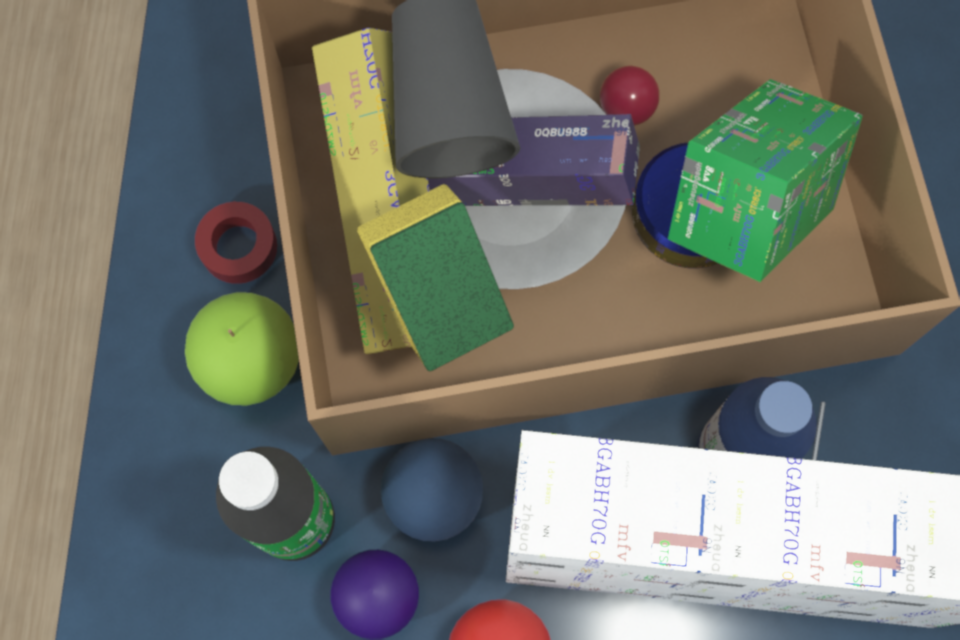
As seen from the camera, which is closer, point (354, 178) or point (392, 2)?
point (354, 178)

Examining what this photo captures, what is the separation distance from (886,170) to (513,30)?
11.58 inches

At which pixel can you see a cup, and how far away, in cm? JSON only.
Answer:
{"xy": [447, 92], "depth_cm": 77.4}

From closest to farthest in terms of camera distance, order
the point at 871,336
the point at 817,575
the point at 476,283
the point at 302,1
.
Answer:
the point at 817,575, the point at 476,283, the point at 871,336, the point at 302,1

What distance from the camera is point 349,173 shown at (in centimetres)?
83.1

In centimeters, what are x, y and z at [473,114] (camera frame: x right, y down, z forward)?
(-0.4, -12.4, 77.2)

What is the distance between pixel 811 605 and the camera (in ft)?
2.55

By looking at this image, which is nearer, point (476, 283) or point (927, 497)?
point (927, 497)

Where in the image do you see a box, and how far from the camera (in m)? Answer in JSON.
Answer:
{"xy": [763, 178], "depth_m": 0.754}

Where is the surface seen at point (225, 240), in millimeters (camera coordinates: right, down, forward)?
(-183, -57, 920)

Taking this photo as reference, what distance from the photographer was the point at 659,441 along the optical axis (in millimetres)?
877

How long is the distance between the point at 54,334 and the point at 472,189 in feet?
3.21

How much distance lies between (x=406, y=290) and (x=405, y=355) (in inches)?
5.73

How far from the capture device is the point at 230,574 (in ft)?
2.80

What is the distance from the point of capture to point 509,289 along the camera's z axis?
90.5 cm

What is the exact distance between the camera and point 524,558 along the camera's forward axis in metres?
0.69

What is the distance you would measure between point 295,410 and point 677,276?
28.4cm

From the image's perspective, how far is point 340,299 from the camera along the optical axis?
904 millimetres

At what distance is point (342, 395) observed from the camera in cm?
88.5
